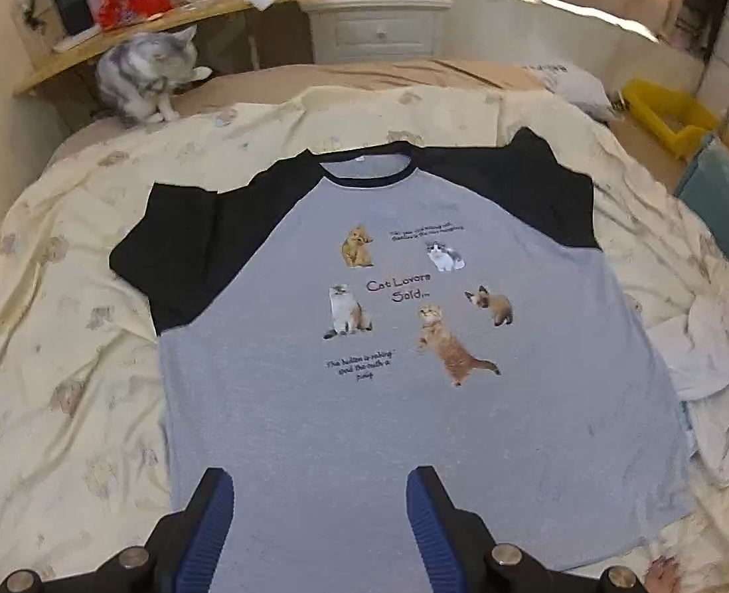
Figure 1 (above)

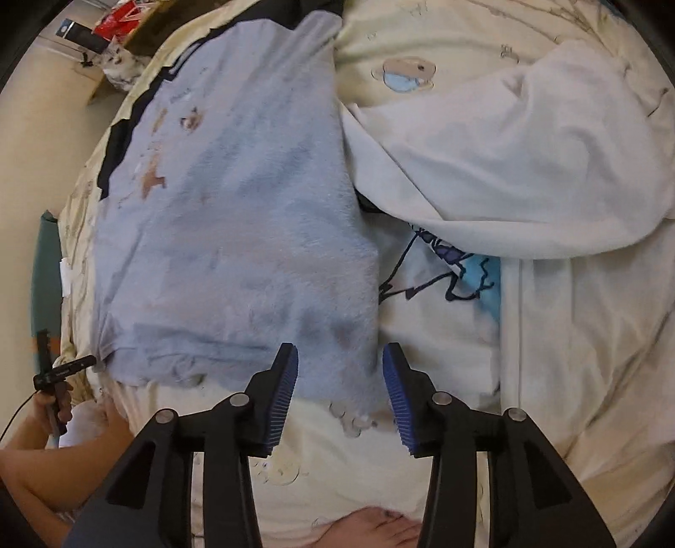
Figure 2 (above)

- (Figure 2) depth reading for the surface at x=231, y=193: 6.5 inches
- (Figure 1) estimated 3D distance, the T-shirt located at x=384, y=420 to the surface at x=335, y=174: 15.7 inches
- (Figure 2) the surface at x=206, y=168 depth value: 7.1 inches
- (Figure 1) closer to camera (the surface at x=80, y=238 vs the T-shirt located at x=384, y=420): the T-shirt located at x=384, y=420
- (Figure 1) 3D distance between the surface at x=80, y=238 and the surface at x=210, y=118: 13.5 inches
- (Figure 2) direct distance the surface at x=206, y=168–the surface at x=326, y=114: 4.5 inches
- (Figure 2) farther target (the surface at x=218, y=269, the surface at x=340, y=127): the surface at x=218, y=269
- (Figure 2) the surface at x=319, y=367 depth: 5.1 inches
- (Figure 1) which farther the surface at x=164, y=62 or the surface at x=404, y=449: the surface at x=164, y=62
